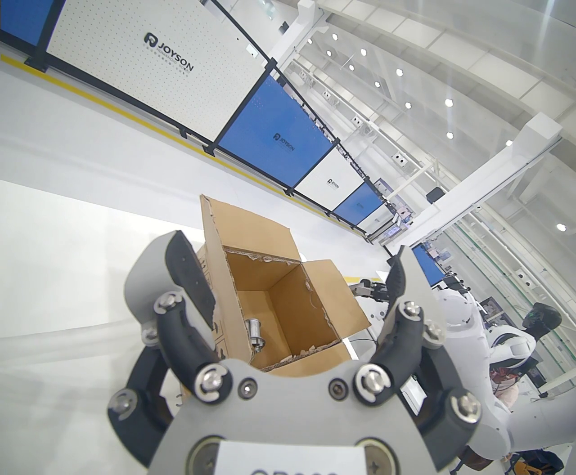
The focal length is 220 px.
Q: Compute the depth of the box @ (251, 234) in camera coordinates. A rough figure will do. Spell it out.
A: fifty-one centimetres
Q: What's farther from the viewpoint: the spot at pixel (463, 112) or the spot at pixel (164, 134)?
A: the spot at pixel (463, 112)
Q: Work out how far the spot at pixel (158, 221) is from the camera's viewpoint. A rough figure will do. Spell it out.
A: fifty-five centimetres
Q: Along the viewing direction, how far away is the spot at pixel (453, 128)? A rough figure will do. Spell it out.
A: five hundred forty centimetres
